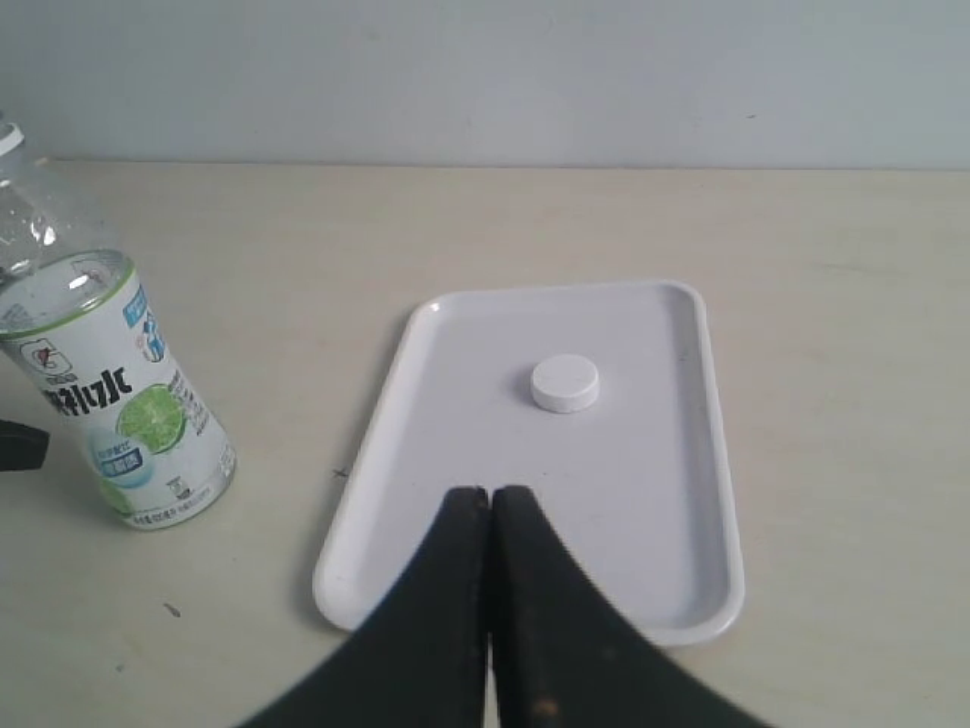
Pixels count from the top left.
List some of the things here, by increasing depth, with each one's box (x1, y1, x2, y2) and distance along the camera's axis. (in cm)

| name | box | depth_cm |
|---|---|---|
| clear plastic bottle | [0, 118, 236, 529] | 32.2 |
| white plastic tray | [314, 282, 744, 646] | 38.3 |
| white round cap | [530, 355, 600, 414] | 43.3 |

